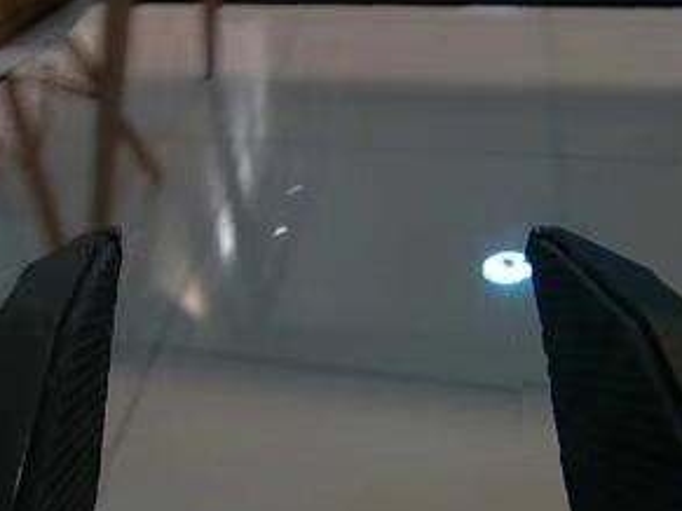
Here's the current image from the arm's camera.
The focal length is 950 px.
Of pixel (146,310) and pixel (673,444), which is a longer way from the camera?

pixel (146,310)

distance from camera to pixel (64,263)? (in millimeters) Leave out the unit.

95

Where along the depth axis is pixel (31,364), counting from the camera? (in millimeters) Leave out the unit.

81

